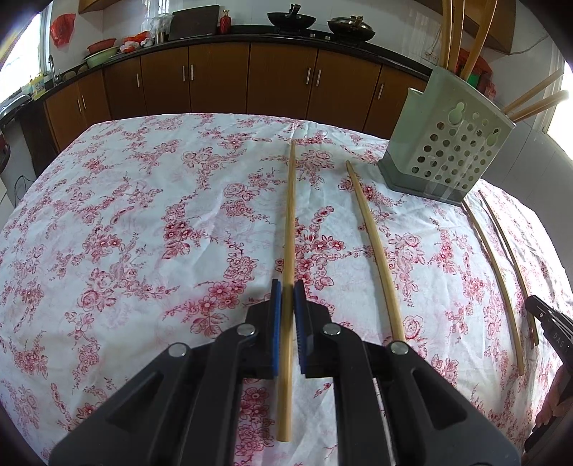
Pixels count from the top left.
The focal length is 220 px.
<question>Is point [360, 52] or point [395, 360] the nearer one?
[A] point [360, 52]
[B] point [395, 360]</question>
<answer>[B] point [395, 360]</answer>
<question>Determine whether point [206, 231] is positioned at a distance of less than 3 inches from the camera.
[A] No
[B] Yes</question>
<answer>[A] No</answer>
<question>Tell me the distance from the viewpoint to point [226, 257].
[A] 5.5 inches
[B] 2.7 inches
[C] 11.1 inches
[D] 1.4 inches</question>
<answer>[A] 5.5 inches</answer>
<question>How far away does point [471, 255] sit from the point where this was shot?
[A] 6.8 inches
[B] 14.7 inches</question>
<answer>[A] 6.8 inches</answer>
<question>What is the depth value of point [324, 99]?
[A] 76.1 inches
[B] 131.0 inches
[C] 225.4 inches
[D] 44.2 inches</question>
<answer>[D] 44.2 inches</answer>
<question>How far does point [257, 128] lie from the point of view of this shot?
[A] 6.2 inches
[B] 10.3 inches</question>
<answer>[B] 10.3 inches</answer>
